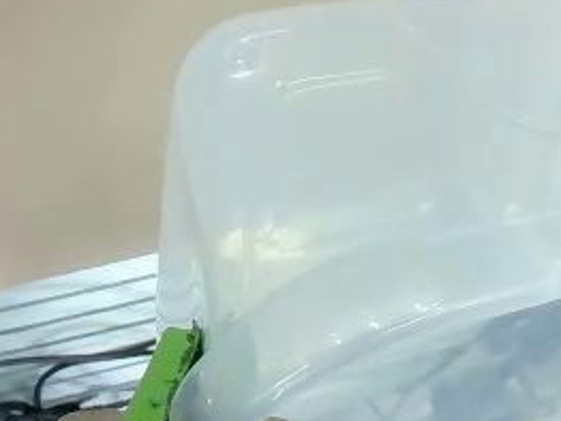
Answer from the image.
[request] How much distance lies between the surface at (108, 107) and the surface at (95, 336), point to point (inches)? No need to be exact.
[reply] Just about 15 inches.
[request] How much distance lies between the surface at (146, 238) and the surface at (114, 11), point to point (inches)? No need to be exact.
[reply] Just about 6 inches.
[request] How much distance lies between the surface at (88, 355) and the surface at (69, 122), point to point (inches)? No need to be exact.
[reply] Just about 16 inches.
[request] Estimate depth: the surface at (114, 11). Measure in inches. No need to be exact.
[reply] It's 14 inches away.
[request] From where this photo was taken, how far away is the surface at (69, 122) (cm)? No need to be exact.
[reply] 38 centimeters from the camera.
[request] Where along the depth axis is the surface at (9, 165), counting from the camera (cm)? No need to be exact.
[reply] Maybe 38 centimeters.
